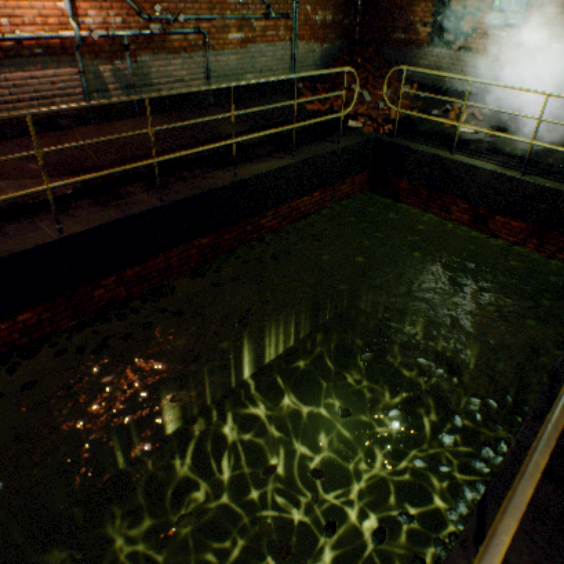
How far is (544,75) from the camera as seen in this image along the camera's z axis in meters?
7.80

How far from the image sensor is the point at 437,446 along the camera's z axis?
27.8ft

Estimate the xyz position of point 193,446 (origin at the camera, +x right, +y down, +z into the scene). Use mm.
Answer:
(-1520, 2875, 8063)

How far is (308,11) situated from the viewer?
29.6ft

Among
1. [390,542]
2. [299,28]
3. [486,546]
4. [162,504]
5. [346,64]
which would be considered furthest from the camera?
[346,64]

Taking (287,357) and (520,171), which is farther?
(287,357)

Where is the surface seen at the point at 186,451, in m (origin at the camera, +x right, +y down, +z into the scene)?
(-1.62, 2.94, 7.98)

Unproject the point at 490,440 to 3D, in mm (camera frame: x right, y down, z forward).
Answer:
(3983, 3004, 8270)

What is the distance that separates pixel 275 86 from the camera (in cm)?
912

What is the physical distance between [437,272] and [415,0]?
19.3 ft

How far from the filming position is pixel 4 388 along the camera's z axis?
5384mm

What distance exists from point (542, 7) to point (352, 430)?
8.80m

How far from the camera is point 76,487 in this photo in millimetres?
6908

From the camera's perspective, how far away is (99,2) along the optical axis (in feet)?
20.7

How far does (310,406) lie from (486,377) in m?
3.71

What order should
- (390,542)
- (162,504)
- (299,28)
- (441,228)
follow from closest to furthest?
(390,542)
(162,504)
(441,228)
(299,28)

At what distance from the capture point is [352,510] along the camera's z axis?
25.0ft

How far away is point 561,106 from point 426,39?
10.5 ft

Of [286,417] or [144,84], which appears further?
[286,417]

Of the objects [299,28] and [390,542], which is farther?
[299,28]

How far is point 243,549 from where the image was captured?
23.6 feet

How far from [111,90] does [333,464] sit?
24.6 feet

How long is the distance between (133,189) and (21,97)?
198 centimetres
